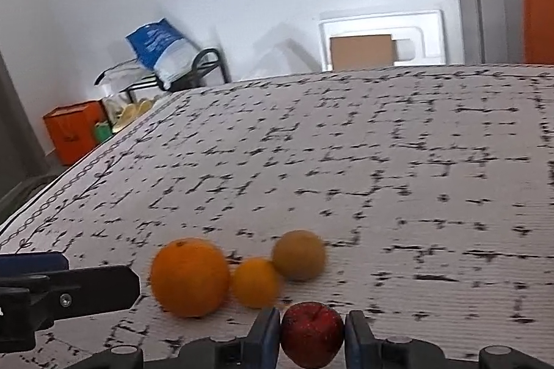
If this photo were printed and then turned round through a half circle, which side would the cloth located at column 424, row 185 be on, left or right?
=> left
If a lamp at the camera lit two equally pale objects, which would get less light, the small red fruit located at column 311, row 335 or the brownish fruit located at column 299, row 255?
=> the brownish fruit
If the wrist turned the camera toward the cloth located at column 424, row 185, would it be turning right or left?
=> right
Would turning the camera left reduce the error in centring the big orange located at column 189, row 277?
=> yes
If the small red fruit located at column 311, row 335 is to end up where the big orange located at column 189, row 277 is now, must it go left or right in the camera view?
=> left
